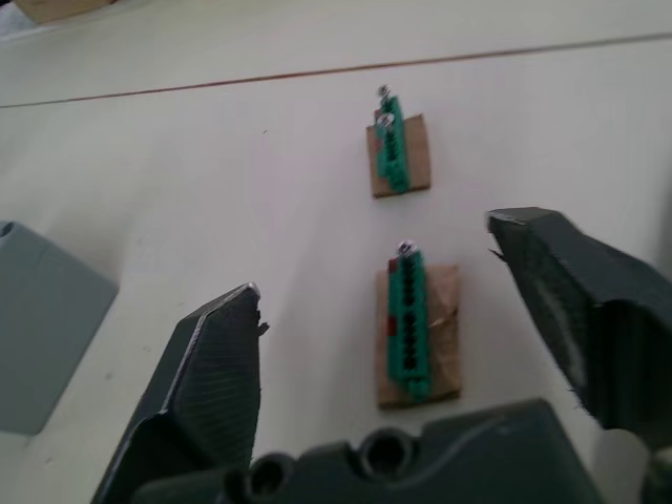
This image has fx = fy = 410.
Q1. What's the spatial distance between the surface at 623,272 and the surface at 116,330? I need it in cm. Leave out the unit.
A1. 18.8

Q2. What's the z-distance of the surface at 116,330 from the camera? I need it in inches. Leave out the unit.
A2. 7.2

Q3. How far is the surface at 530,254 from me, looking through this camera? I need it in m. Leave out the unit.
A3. 0.079

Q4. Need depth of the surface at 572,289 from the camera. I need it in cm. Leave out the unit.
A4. 6.5

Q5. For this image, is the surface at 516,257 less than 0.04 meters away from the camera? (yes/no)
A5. no

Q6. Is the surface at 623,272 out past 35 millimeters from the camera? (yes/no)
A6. yes

